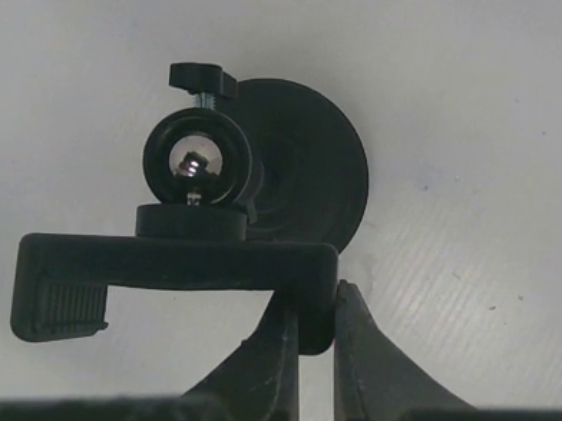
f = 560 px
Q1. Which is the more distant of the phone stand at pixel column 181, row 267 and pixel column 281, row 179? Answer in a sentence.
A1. Comparing how far the phone stand at pixel column 181, row 267 and pixel column 281, row 179 are from the camera, the farther is pixel column 281, row 179.

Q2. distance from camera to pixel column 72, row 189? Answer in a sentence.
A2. The z-distance from the camera to pixel column 72, row 189 is 32.6 cm.

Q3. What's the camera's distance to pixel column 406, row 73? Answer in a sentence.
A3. Seen from the camera, pixel column 406, row 73 lies at a depth of 30.8 cm.

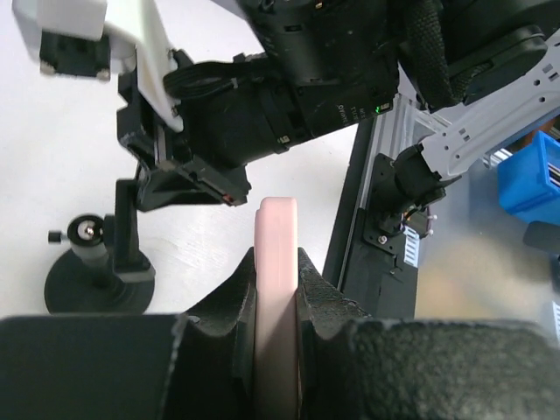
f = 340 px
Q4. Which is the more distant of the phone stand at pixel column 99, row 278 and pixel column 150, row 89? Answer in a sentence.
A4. Comparing how far the phone stand at pixel column 99, row 278 and pixel column 150, row 89 are from the camera, the farther is the phone stand at pixel column 99, row 278.

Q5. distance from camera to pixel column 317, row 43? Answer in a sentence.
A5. The z-distance from the camera to pixel column 317, row 43 is 13.6 cm.

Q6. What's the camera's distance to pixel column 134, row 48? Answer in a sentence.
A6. Seen from the camera, pixel column 134, row 48 lies at a depth of 13.5 cm.

